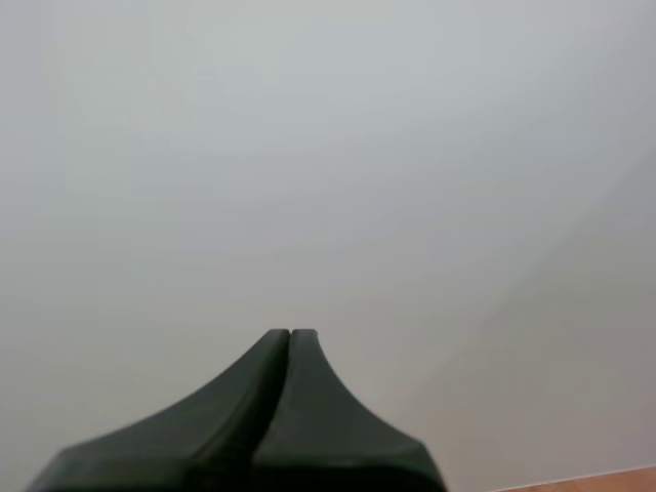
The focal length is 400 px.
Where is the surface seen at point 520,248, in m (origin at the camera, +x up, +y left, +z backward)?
(-0.004, -0.206, -0.443)

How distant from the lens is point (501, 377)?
455 millimetres

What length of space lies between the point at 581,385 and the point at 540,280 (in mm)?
136

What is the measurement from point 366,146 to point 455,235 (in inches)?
5.43

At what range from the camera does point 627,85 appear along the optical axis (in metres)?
0.43

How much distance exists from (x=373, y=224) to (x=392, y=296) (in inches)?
3.25

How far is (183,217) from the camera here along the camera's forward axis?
424 millimetres

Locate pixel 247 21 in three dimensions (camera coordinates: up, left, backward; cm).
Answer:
(22.4, 8.8, -39.5)

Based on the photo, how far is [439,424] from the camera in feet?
1.51

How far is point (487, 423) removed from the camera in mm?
460

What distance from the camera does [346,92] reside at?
41.3 cm

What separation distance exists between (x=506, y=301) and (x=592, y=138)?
20.2cm

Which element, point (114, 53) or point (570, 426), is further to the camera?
point (570, 426)

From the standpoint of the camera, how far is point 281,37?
0.40 m

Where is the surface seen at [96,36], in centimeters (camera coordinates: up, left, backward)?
(20.6, 23.5, -38.9)

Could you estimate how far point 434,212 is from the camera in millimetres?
436

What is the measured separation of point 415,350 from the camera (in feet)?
1.48

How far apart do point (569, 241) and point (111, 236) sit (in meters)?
0.50

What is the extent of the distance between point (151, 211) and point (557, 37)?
468 mm

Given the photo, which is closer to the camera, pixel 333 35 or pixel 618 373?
pixel 333 35

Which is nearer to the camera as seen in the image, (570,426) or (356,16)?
(356,16)
